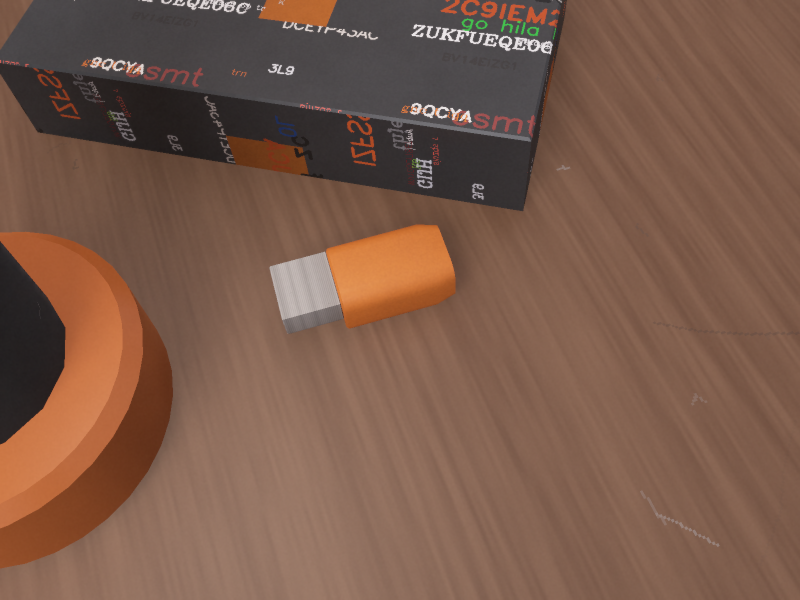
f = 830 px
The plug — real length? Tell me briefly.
The actual length of the plug is close to 0.052 metres.
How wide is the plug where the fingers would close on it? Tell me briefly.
The plug has a width of 0.024 metres.
